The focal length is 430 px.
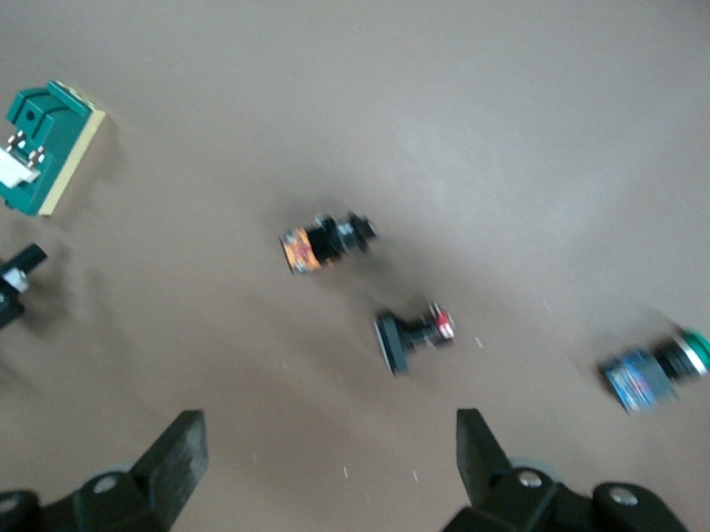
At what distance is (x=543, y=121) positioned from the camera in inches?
13.69

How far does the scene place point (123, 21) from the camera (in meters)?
0.387

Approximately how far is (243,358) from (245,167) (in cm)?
18.2

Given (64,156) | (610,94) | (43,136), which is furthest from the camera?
(64,156)

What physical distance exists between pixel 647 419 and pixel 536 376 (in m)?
0.101

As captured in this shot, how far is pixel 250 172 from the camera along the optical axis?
15.36 inches

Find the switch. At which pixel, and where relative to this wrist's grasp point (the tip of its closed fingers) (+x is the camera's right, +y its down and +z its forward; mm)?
(50,147), offset (-262, -166, 214)

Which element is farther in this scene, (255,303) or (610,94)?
(255,303)

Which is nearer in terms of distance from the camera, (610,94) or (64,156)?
(610,94)

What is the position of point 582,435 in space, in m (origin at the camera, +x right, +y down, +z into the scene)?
(0.200, 0.149, 0.379)

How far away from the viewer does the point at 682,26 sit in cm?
32.4

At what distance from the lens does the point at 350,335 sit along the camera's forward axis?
39.8 centimetres

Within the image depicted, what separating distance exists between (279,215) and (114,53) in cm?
21.4

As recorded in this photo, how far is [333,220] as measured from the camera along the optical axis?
362mm

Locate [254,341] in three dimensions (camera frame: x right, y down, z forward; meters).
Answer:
(-0.100, 0.072, 0.413)

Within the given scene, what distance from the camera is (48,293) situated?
0.441m

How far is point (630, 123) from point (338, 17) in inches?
9.97

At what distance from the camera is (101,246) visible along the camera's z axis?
424mm
